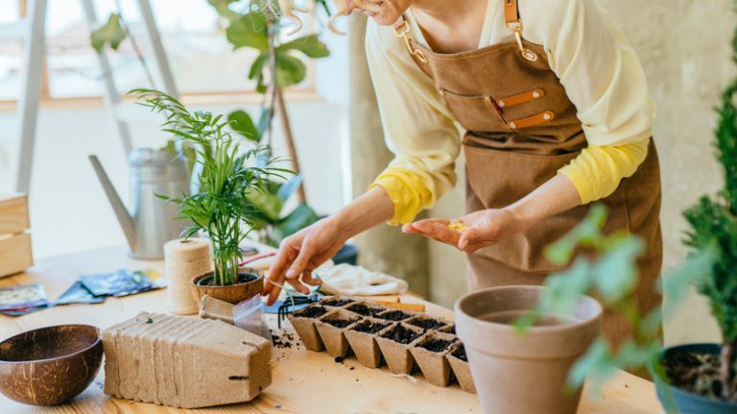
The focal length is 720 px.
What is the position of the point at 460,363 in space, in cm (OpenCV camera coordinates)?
(15, 25, 114)

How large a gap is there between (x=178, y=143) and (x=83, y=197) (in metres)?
2.02

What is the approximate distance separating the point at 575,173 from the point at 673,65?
4.24 feet

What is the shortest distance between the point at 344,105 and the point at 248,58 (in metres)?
0.76

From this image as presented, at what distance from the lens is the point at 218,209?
1400 millimetres

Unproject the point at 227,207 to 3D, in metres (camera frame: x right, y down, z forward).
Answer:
(-0.28, 0.00, 1.40)

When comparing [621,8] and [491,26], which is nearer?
[491,26]

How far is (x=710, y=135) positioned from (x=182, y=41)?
3329 millimetres

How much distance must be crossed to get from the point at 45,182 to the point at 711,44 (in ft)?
11.6

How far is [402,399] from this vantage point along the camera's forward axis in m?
1.16

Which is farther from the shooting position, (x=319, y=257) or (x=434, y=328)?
(x=319, y=257)

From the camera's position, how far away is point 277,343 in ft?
4.70

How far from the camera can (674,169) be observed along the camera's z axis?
2.61 meters

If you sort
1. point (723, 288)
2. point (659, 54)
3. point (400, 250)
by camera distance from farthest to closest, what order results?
point (400, 250) > point (659, 54) > point (723, 288)

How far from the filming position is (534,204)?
144 centimetres

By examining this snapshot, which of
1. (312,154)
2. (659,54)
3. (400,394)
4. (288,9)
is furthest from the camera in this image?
(312,154)

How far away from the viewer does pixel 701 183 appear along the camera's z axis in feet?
8.27

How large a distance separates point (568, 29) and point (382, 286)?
2.35 ft

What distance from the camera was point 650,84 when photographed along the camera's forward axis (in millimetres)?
2613

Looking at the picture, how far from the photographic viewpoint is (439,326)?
1.31 metres

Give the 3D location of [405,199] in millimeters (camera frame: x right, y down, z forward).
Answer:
(90, -19, 1735)

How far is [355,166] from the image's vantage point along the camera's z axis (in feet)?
11.3

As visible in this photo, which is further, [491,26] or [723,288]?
[491,26]
